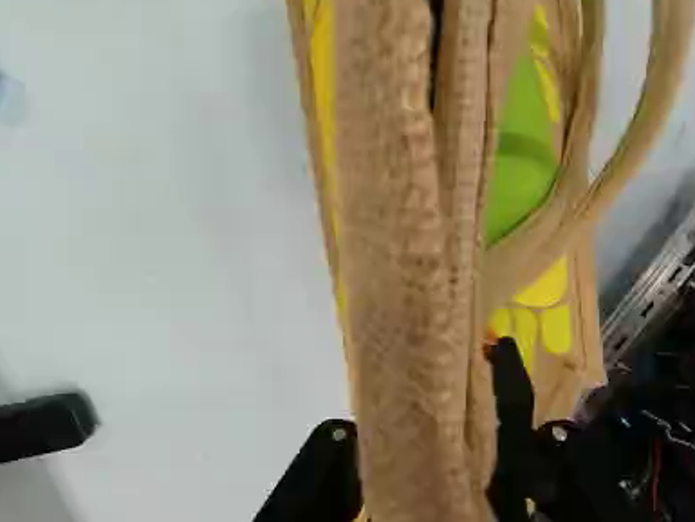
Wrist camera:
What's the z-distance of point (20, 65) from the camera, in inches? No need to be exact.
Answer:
Roughly 21 in
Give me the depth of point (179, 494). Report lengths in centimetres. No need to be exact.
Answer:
Roughly 67 cm
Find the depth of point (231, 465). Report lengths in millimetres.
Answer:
Roughly 648 mm
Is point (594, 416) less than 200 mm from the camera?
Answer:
No
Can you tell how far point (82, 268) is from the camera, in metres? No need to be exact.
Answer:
Roughly 0.59 m
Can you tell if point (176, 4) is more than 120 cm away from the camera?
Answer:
No
